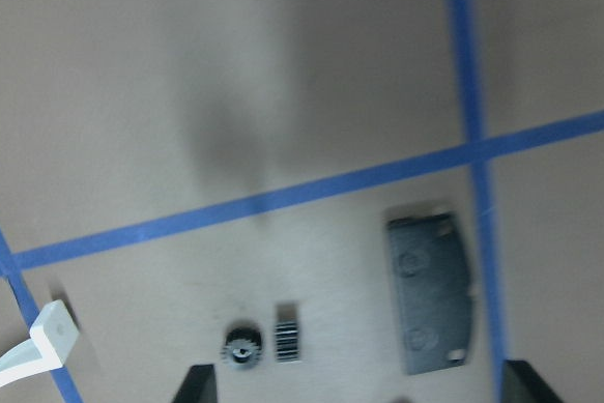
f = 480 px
(1) You're trying to reach the gear at pixel (243, 347). Move left or right?
Solution: left
(2) Forward distance along the gripper's pointing direction, fingertips to the gear at pixel (243, 347)? In metres, please. Digits only.
Solution: 0.091
